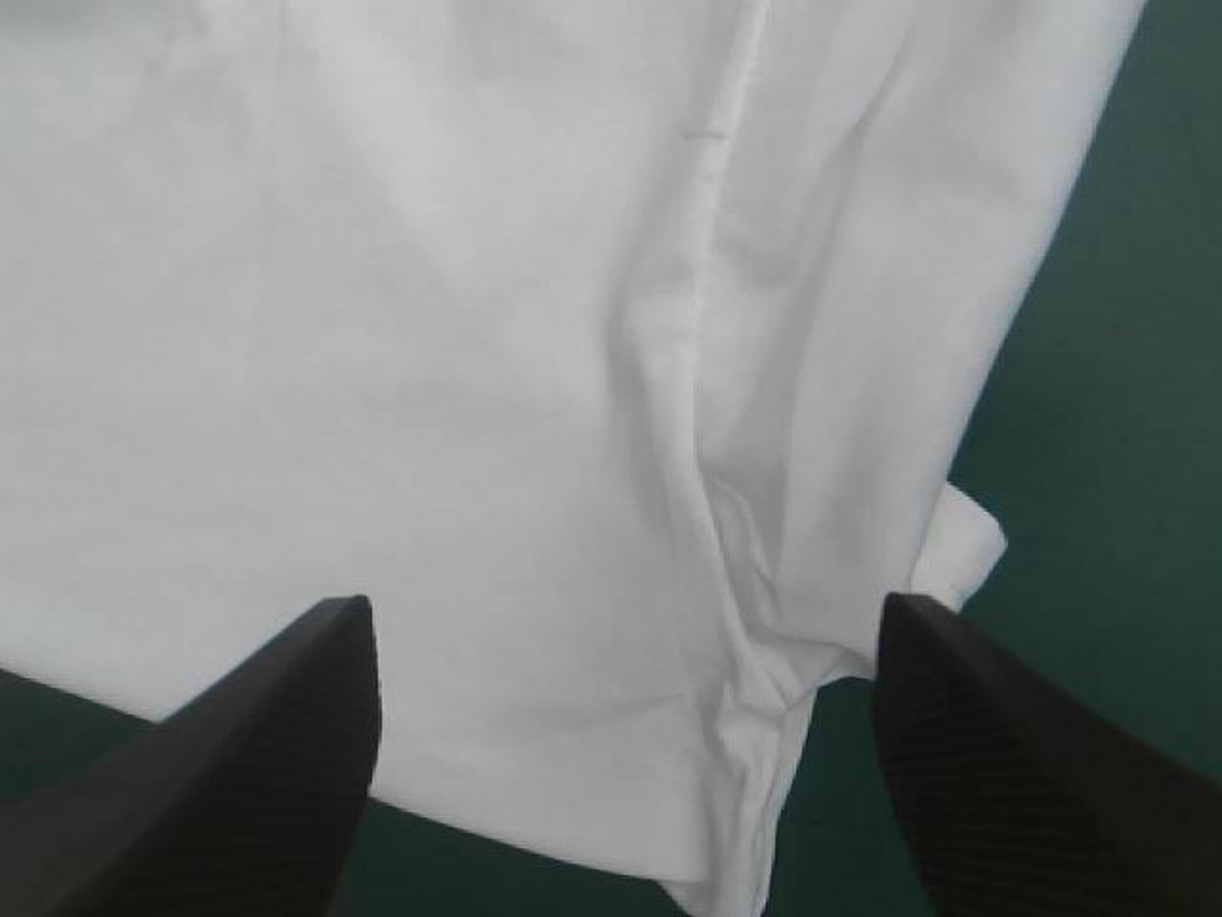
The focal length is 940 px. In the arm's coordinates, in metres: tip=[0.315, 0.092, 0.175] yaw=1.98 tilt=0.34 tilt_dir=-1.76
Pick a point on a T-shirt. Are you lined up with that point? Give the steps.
T-shirt: at (566, 329)
Where the gripper would land: (718, 510)
Gap right in the picture ≈ -0.040 m
Gap up in the picture ≈ 0.035 m
Picture right, in the arm's axes = (cos(yaw), sin(yaw)) = (cos(1.98), sin(1.98)) = (-0.398, 0.917)
Picture up, in the arm's axes = (-sin(yaw), cos(yaw)) = (-0.917, -0.398)
Move = gap right × picture right + gap up × picture up = -0.040 × (-0.398, 0.917) + 0.035 × (-0.917, -0.398) = (-0.016, -0.051) m
Target = tip + move = (0.315, 0.092) + (-0.016, -0.051) = (0.299, 0.041) m
Distance to move = √((-0.016)² + (-0.051)²) = 0.053 m
Lined up (within 0.02 m)? 0.053 ≥ 0.02, so no
